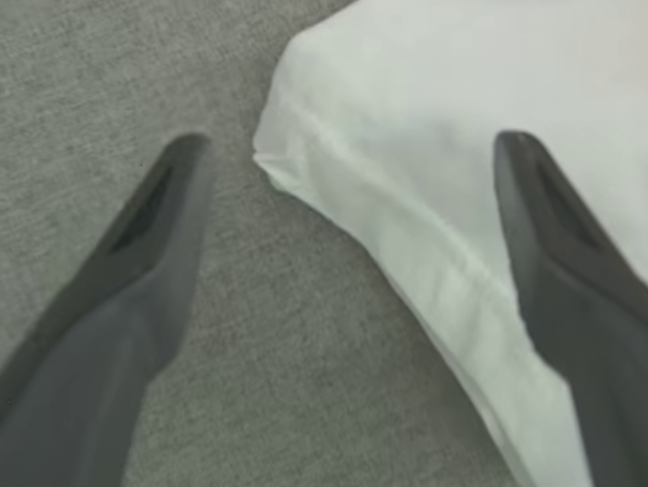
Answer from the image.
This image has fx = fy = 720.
Checking: how far is point x=449, y=21 from my camera right now? In cm, please. Return JSON.

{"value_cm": 14.1}

I want to know how far point x=638, y=3 is from the camera. In cm, please. Return JSON.

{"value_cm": 14.6}

Tell which is farther away: point x=338, y=298 or point x=533, y=201. Return JSON.

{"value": "point x=338, y=298"}

So how far away from us is point x=41, y=304 in this picture? In cm, please. Return JSON.

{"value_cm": 16.1}

Can you tell me which is farther away, point x=475, y=330 or point x=370, y=413? Return JSON.

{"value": "point x=370, y=413"}

